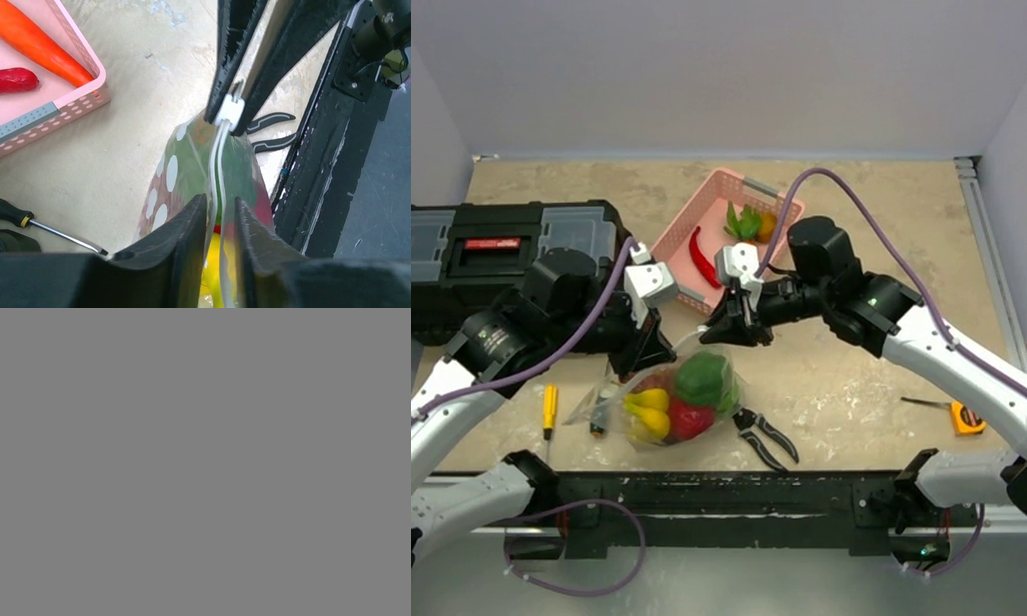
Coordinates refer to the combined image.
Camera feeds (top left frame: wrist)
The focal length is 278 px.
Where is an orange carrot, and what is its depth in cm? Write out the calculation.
Pixel: (29, 39)
Edge pixels: (24, 54), (43, 31)
Apparent size = sqrt((43 - 24)^2 + (54 - 31)^2) = 30 px
Actual size: about 3.9 cm
Depth = focal length * actual size / apparent size = 278 * 3.9 / 30 = 36.1 cm
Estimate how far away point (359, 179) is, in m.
0.45
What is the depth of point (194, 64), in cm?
42.7
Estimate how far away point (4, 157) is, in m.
0.35
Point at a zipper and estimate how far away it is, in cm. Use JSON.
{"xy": [215, 161], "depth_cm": 12.9}
